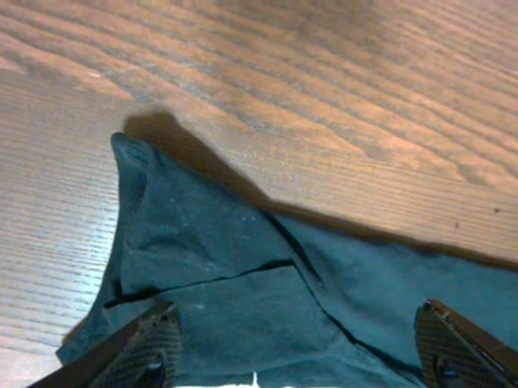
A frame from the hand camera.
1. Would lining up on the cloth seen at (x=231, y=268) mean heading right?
no
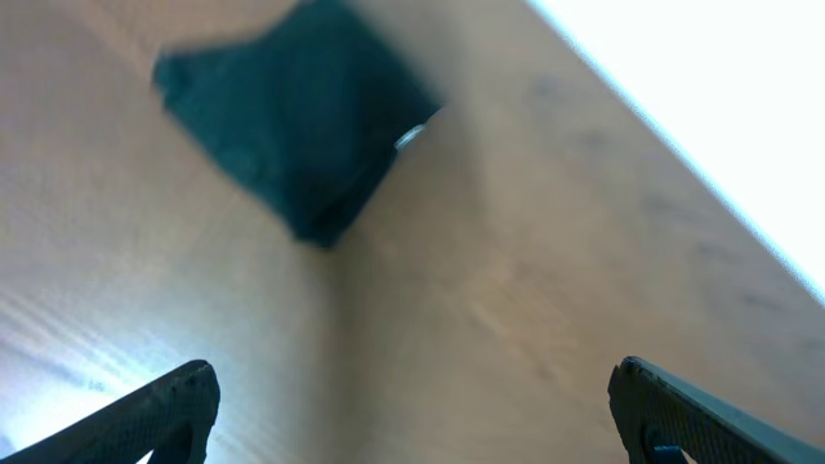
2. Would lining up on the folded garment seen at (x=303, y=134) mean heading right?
no
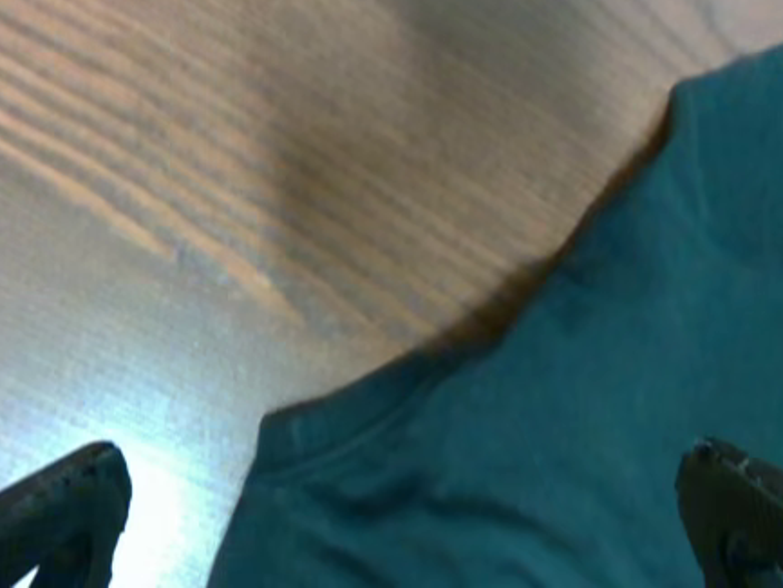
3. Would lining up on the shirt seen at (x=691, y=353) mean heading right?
yes
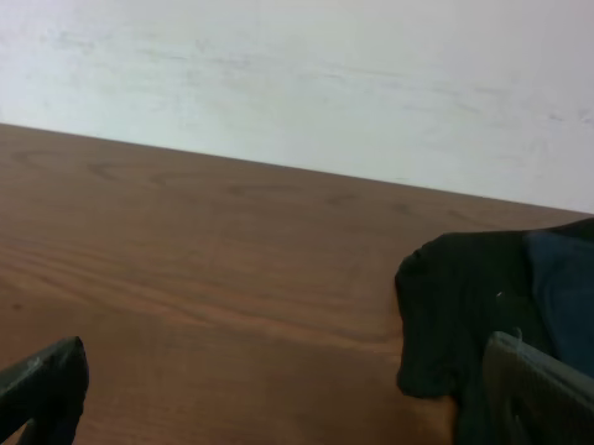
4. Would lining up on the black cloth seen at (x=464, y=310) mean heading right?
yes
